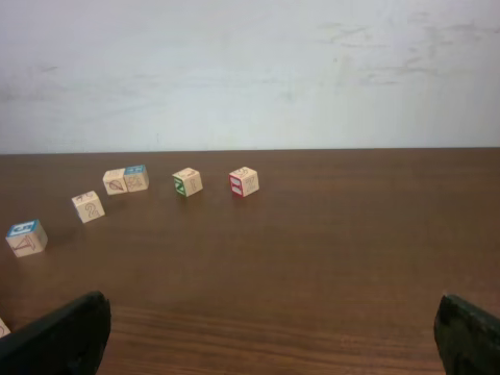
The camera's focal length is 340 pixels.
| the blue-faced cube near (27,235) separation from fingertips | 42.5 centimetres |
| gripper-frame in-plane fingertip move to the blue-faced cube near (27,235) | left: 29.4 centimetres and down: 15.0 centimetres |
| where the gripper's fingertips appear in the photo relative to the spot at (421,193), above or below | below |
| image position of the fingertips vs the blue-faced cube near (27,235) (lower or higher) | lower |
